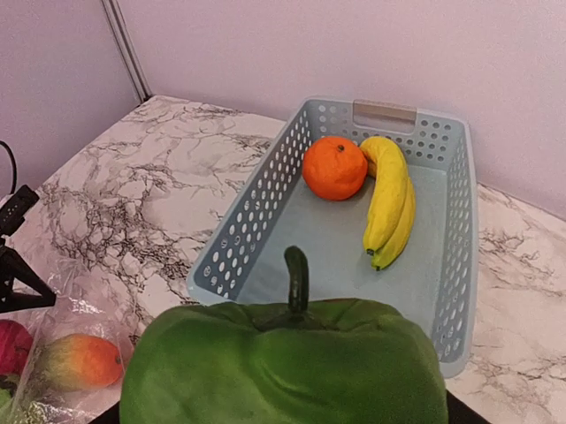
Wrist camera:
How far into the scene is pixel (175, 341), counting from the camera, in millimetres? 53 millimetres
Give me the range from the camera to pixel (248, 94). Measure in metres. 0.531 metres
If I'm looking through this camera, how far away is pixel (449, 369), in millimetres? 149 millimetres
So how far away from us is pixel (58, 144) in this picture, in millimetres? 589 millimetres
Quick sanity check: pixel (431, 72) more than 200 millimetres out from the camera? Yep
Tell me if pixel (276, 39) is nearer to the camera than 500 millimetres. Yep
